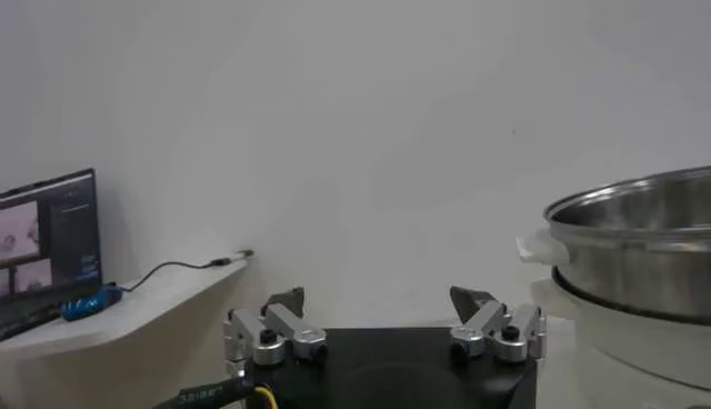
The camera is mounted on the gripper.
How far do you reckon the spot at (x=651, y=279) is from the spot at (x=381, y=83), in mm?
513 mm
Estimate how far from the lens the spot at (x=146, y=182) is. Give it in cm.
77.0 cm
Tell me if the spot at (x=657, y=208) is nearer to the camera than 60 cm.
yes
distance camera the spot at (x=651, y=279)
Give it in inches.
11.0 in
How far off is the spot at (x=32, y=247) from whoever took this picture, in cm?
77.9 cm
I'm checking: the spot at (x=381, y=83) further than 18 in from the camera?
yes
